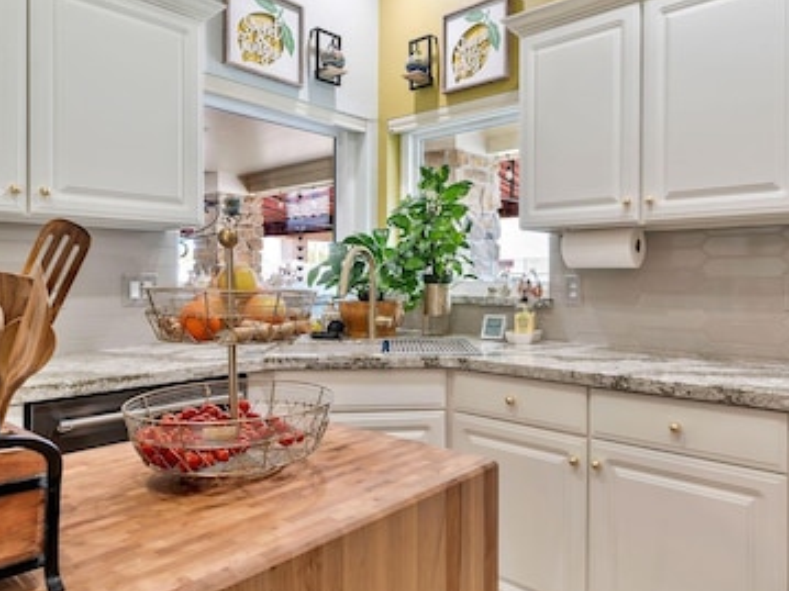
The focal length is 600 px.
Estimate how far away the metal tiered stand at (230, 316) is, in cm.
81.8
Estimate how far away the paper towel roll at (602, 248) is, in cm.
234.4
